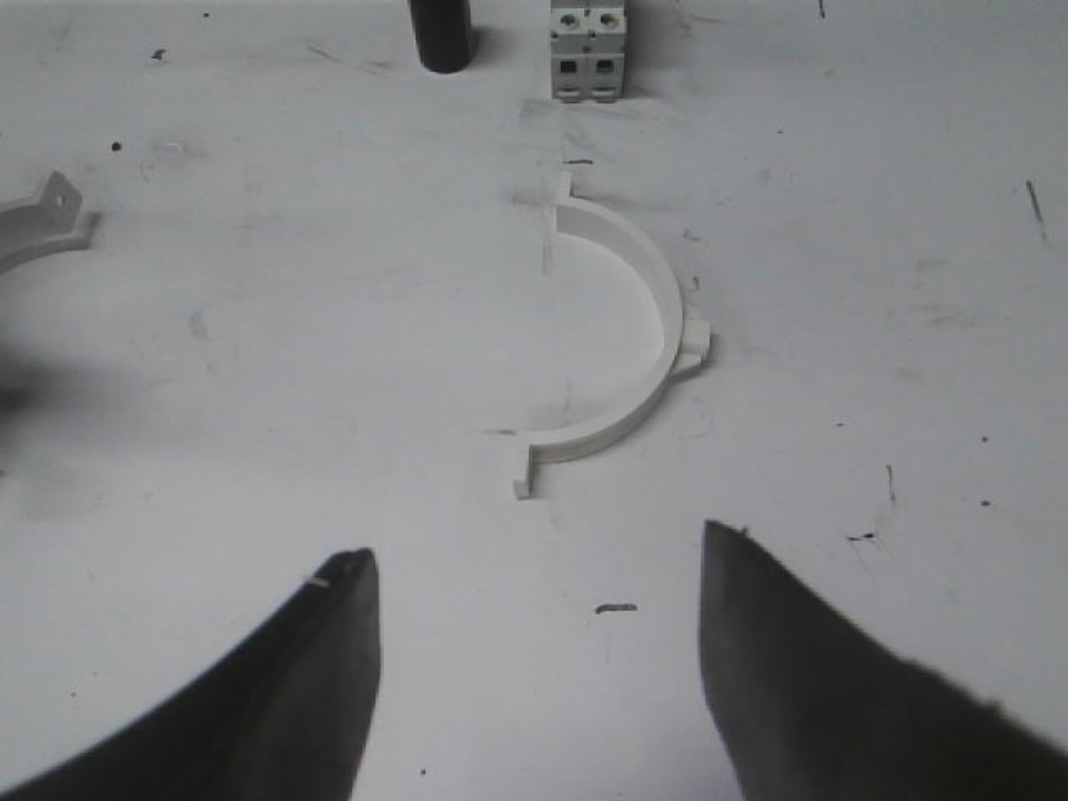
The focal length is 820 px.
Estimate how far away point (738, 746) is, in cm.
10.2
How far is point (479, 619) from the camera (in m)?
0.309
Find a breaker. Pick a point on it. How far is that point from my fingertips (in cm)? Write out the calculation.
Where the fingertips would meet: pixel (550, 606), depth ≈ 11.7 cm
Breaker: pixel (588, 32), depth ≈ 38.5 cm
Ahead = object depth − fingertip depth = 38.5 − 11.7 = 26.8 cm
Right of the fingertips ≈ 2.5 cm
Down from the fingertips ≈ -19.4 cm
Total distance = √(ahead² + right² + down²) = √(26.8² + 2.5² + (-19.4)²) = 33.2 cm
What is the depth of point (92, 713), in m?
0.300
